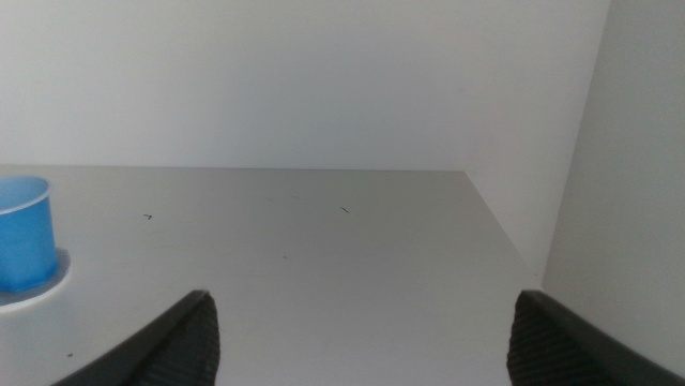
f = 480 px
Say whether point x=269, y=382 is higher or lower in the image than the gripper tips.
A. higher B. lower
B. lower

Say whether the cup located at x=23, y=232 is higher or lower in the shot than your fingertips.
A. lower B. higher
B. higher

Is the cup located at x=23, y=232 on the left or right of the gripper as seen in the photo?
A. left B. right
A. left

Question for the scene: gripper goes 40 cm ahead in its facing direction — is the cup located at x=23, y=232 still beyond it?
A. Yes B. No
B. No

